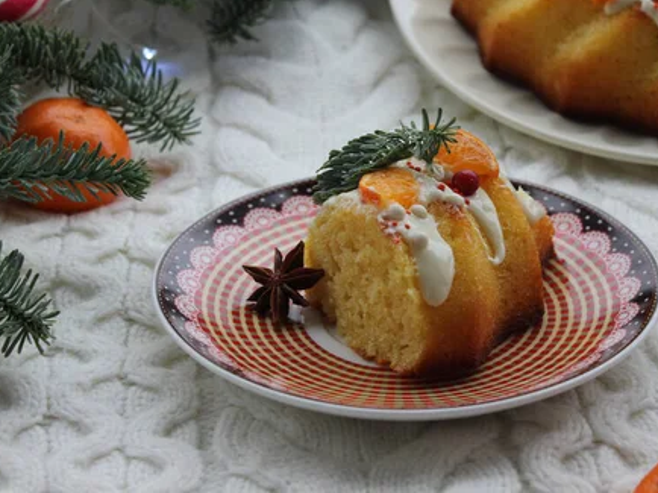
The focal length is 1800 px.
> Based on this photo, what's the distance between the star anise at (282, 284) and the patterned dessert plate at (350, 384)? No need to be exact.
2 inches
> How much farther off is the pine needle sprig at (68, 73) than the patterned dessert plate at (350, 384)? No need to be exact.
6 inches
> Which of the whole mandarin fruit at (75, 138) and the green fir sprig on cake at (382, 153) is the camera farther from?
the whole mandarin fruit
